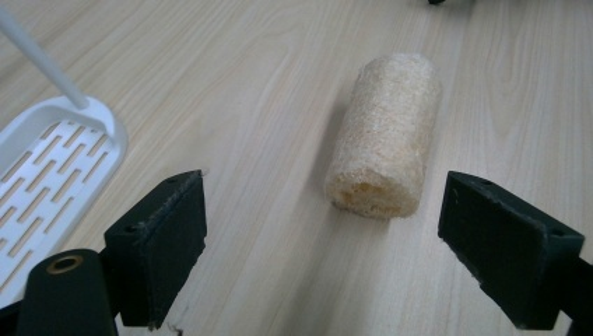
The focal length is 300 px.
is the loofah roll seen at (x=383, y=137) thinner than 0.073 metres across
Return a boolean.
True

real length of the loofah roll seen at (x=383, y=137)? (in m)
0.089 metres.

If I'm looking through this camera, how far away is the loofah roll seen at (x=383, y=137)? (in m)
0.141 metres.

